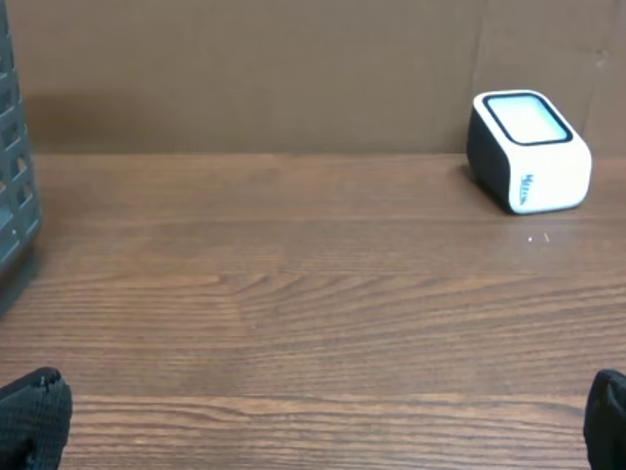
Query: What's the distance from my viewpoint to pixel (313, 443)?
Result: Close to 0.274 metres.
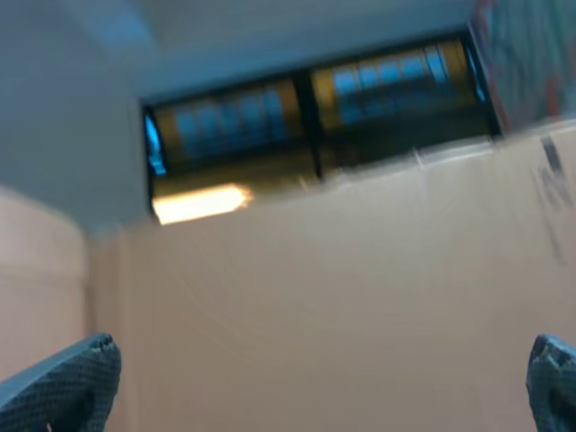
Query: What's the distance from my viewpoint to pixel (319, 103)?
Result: Close to 1.701 metres.
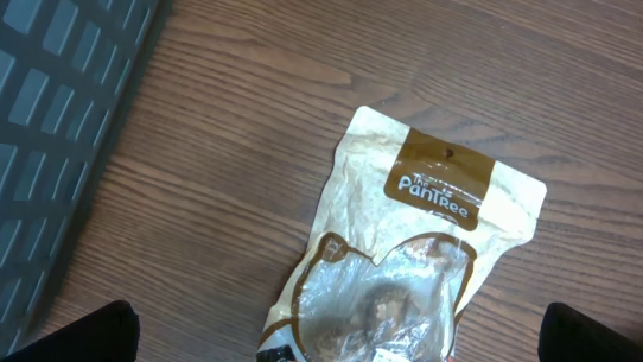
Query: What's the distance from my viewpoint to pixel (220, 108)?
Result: Close to 0.302 metres.
